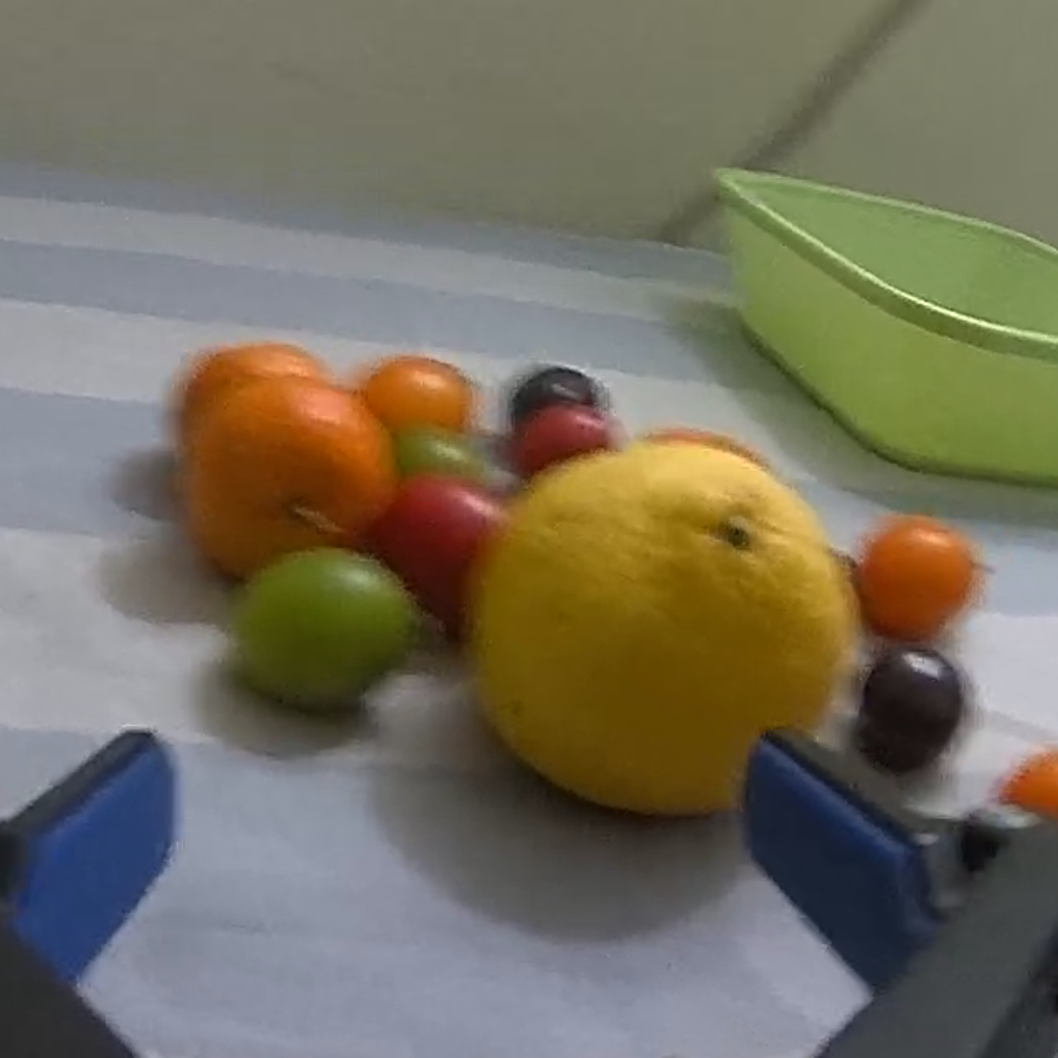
The green tomato near (325, 626) — depth?
A. 20.4 cm
B. 12.3 cm
C. 33.9 cm
A
Jaw opening for the green tomato near (325, 626)?
A. 5.7 cm
B. 3.1 cm
B
